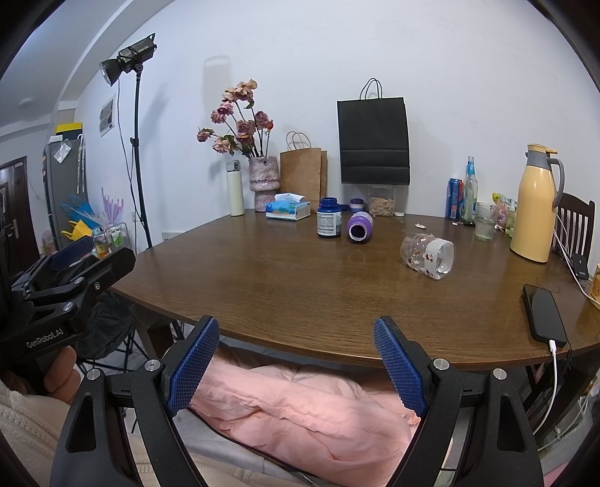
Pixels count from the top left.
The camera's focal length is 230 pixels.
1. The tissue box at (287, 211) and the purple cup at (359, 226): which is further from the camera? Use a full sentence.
Comparing the purple cup at (359, 226) and the tissue box at (287, 211), the more distant object is the tissue box.
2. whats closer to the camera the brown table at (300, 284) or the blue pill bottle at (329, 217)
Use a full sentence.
Of the brown table at (300, 284) and the blue pill bottle at (329, 217), the shallower in depth is the brown table.
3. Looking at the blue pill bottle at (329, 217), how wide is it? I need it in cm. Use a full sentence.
In reality, the blue pill bottle at (329, 217) is 6.3 centimeters wide.
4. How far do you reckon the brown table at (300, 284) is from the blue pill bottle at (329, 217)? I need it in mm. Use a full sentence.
A straight line from the brown table at (300, 284) to the blue pill bottle at (329, 217) would be 248 millimeters long.
